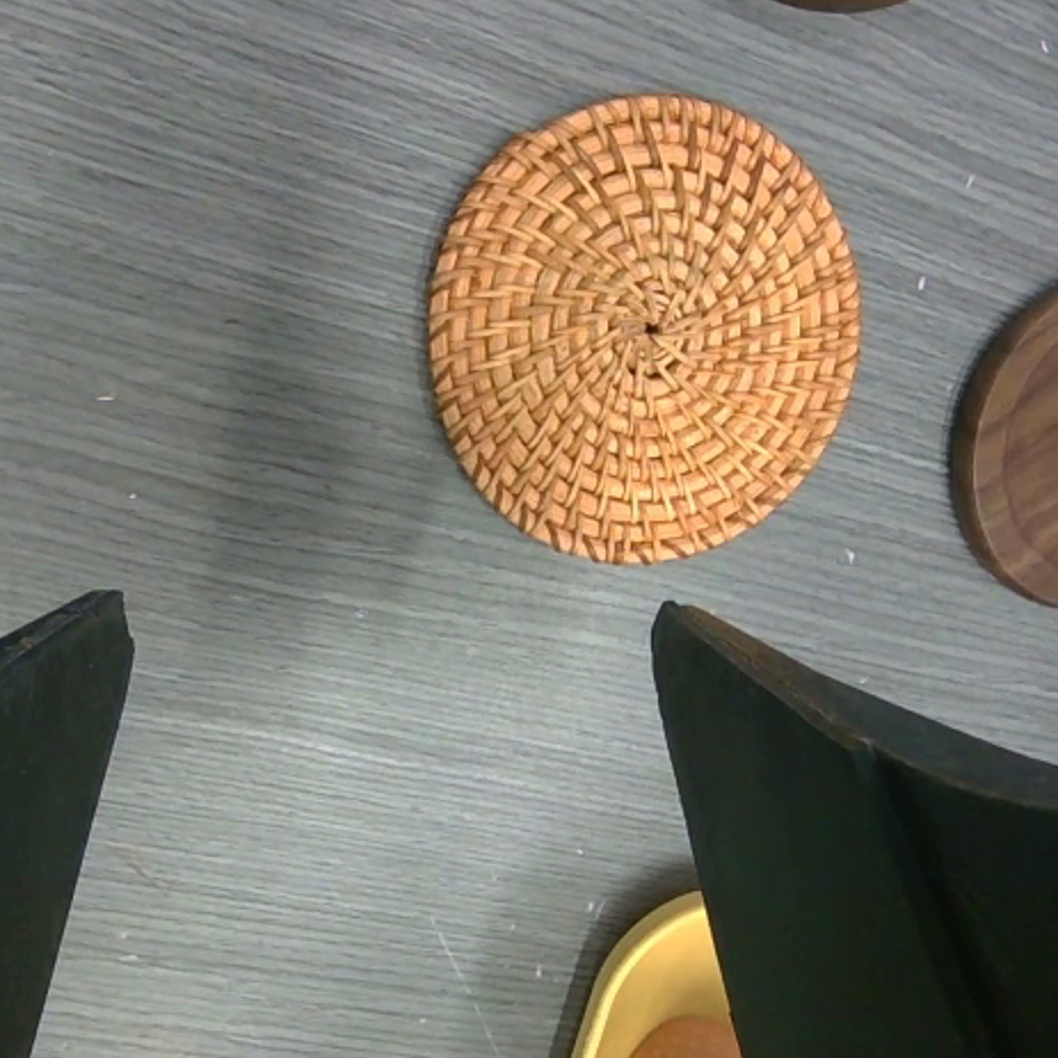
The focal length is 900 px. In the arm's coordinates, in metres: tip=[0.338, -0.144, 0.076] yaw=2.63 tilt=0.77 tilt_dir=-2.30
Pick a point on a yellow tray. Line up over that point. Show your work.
Yellow tray: at (659, 976)
Spot straight below the gripper: (338, 553)
Offset right in the picture ≈ 0.084 m
Offset up in the picture ≈ -0.113 m
Picture right, in the arm's axes = (cos(yaw), sin(yaw)) = (cos(2.63), sin(2.63)) = (-0.872, 0.490)
Picture up, in the arm's axes = (-sin(yaw), cos(yaw)) = (-0.490, -0.872)
Move = offset right * picture right + offset up * picture up = 0.084 * (-0.872, 0.490) + (-0.113) * (-0.490, -0.872) = (-0.018, 0.140) m
Goal = tip + move = (0.338, -0.144) + (-0.018, 0.140) = (0.320, -0.004) m
Length of the move = sqrt((-0.018)^2 + 0.140^2) = 0.141 m
Lined up before moving (within 0.02 m)? 0.141 >= 0.02, so no
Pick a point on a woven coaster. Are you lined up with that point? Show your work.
Woven coaster: at (643, 316)
Spot straight below the gripper: (338, 553)
Offset right in the picture ≈ 0.069 m
Offset up in the picture ≈ 0.055 m
Picture right, in the arm's axes = (cos(yaw), sin(yaw)) = (cos(2.63), sin(2.63)) = (-0.872, 0.490)
Picture up, in the arm's axes = (-sin(yaw), cos(yaw)) = (-0.490, -0.872)
Move = offset right * picture right + offset up * picture up = 0.069 * (-0.872, 0.490) + 0.055 * (-0.490, -0.872) = (-0.087, -0.014) m
Goal = tip + move = (0.338, -0.144) + (-0.087, -0.014) = (0.251, -0.158) m
Length of the move = sqrt((-0.087)^2 + (-0.014)^2) = 0.088 m
Lined up (within 0.02 m)? 0.088 >= 0.02, so no
